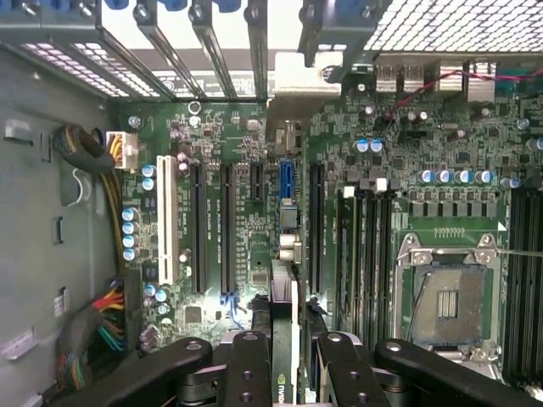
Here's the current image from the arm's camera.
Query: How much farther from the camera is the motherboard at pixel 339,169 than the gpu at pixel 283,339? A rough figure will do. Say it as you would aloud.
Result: One hundred two millimetres.
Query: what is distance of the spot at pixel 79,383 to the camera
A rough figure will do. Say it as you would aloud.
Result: One hundred seventy millimetres.
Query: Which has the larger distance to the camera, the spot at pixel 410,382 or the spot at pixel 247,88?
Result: The spot at pixel 247,88.
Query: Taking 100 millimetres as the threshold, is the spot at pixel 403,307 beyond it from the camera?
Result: Yes.
